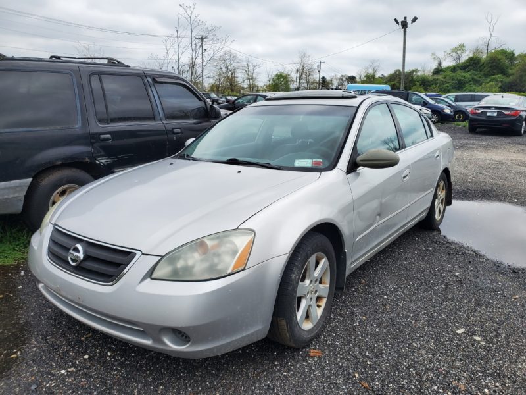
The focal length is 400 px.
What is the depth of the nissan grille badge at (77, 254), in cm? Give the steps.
Edges: (76, 244), (76, 266)
Actual span ≈ 11.2 cm
Span in pixels = 266 - 244 = 22 px
Distance = focal length · actual span / span in pixels = 400 · 11.2 / 22 = 203.6 cm
